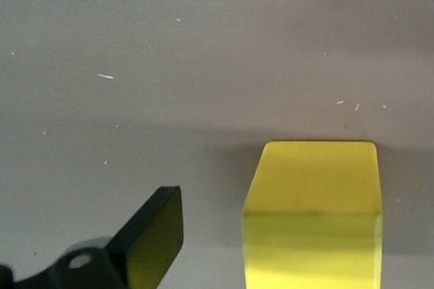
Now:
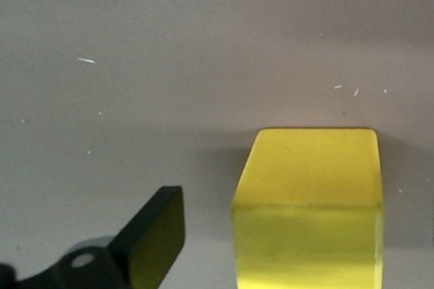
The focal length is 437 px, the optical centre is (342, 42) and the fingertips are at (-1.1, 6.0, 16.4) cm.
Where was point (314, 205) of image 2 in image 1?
[318, 212]
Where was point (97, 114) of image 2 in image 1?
[114, 126]
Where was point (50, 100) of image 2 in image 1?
[70, 113]
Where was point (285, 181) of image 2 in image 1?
[290, 191]
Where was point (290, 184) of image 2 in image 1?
[295, 194]
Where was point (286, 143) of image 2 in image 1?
[291, 155]
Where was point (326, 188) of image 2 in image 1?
[329, 197]
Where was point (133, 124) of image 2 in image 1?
[147, 135]
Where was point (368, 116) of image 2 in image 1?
[368, 129]
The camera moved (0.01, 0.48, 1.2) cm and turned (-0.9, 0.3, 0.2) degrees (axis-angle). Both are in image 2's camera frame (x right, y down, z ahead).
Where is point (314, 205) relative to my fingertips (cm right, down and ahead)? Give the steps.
Same point in image 1: (318, 212)
Lens distortion: small
With the camera's turn undone = (318, 212) rotated by (0.9, -0.3, -0.2) degrees = (316, 204)
Disparity in x = 316 - 314 = 2 px, too small to triangulate
Estimated depth ≈ 13.6 cm
Right of the camera = (x - centre x) · depth / focal length = (314 - 342) · 13.6 / 437 = -0.9 cm
Down from the camera = (y - centre y) · depth / focal length = (205 - 42) · 13.6 / 437 = 5.1 cm
From the fingertips = (right, down, depth) - fingertips = (-0.9, 5.1, 13.6) - (-1.1, 6.0, 16.4) = (0.2, -0.9, -2.8) cm
Between the fingers? maybe
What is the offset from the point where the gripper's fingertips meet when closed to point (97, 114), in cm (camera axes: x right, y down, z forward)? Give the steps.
Same point in image 1: (114, 126)
Lens distortion: small
With the camera's turn undone = (114, 126) rotated by (0.9, -0.3, -0.2) degrees = (112, 120)
Disparity in x = 112 - 97 = 15 px
Pixels from centre = 112 - 342 = -230 px
Depth = (focal length · move right - pixels from centre · move ahead) / disparity = (437 · 0.01 - (-230) · 1.2) / 15 = (4.37 - (-276)) / 15 = 280.37 / 15 = 18.7 cm
Right of the camera = (x - centre x) · depth / focal length = (97 - 342) · 18.7 / 437 = -10.5 cm
Down from the camera = (y - centre y) · depth / focal length = (114 - 42) · 18.7 / 437 = 3.1 cm
From the fingertips = (right, down, depth) - fingertips = (-10.5, 3.1, 18.7) - (-1.1, 6.0, 16.4) = (-9.4, -2.9, 2.3) cm
Between the fingers? no
